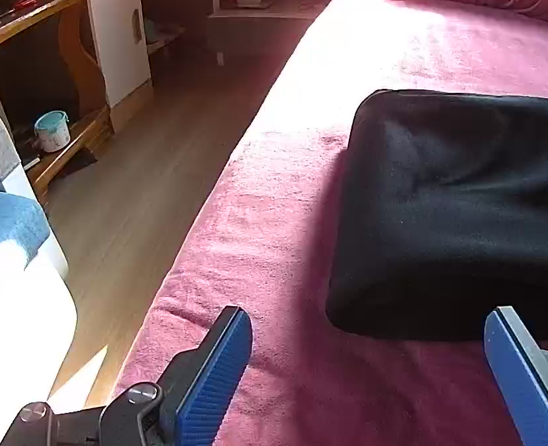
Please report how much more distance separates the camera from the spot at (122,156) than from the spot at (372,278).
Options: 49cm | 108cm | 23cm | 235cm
108cm
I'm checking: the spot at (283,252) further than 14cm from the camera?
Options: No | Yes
Yes
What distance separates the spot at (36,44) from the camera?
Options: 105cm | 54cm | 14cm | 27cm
105cm
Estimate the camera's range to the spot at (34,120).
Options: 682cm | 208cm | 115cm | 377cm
115cm
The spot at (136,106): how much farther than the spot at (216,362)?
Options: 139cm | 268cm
139cm
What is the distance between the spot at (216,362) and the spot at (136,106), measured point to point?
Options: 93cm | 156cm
156cm
